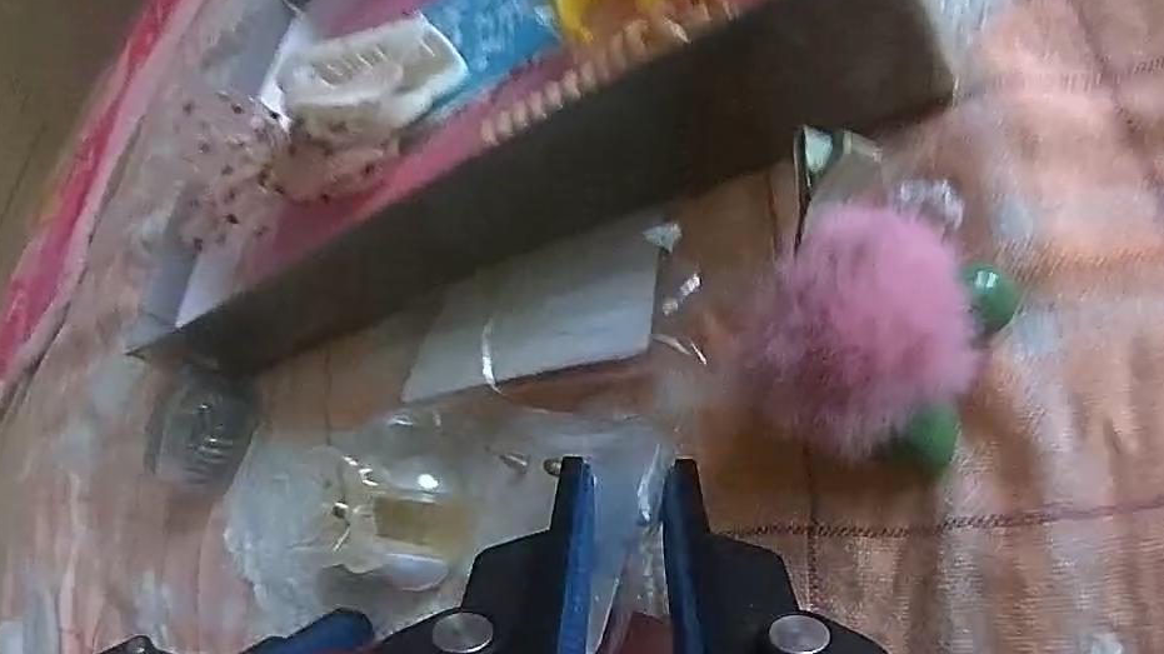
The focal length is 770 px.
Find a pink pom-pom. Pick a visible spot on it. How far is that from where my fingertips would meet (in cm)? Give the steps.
Where the fingertips would meet: pixel (633, 506), depth ≈ 12.9 cm
Pink pom-pom: pixel (858, 334), depth ≈ 10.8 cm
Ahead = object depth − fingertip depth = 10.8 − 12.9 = -2.1 cm
Right of the fingertips ≈ 3.3 cm
Down from the fingertips ≈ -3.1 cm
Distance = √(ahead² + right² + down²) = √((-2.1)² + 3.3² + (-3.1)²) = 5.0 cm
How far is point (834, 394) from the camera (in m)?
0.110
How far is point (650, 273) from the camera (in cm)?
15.9
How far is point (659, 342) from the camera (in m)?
0.164
